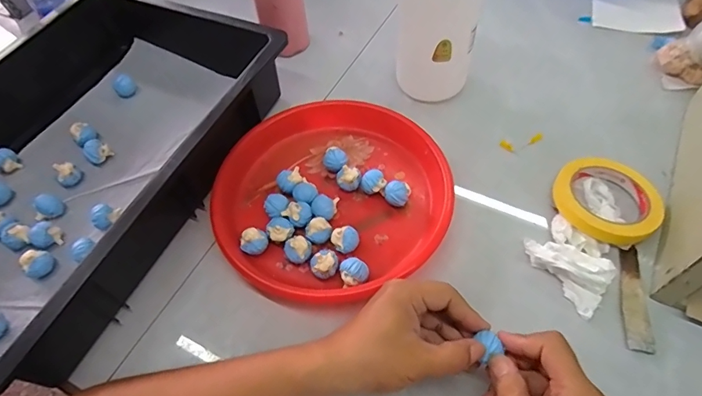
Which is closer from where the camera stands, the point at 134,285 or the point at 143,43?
the point at 134,285

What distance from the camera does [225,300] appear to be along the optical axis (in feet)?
1.491

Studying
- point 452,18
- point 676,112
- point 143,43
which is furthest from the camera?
point 143,43

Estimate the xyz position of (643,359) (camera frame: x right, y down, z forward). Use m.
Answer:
(0.260, 0.143, 0.394)

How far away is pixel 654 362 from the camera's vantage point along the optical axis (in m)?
0.393

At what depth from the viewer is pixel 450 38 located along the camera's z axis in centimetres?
50.8

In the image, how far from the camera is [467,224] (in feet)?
1.562

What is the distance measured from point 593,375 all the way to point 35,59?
2.326ft

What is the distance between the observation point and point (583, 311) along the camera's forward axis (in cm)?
42.0

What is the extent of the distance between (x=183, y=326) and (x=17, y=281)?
0.184 meters

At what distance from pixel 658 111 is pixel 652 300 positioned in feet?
0.874

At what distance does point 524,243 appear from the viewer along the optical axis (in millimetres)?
461

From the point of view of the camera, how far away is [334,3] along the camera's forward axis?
2.817ft

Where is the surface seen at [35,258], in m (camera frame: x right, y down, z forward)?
(-0.318, 0.061, 0.455)

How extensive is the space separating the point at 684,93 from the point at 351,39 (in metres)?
0.447

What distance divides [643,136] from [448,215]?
285mm

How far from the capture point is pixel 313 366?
34.7 cm

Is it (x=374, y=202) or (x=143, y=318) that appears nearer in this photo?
(x=143, y=318)

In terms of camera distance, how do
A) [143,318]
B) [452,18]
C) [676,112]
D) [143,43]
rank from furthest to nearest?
[143,43]
[676,112]
[452,18]
[143,318]

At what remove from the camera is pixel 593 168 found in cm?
50.1

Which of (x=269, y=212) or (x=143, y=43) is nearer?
(x=269, y=212)

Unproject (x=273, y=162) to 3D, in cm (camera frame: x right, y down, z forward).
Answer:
(-9.5, -4.3, 54.7)

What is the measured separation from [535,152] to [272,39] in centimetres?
34.0
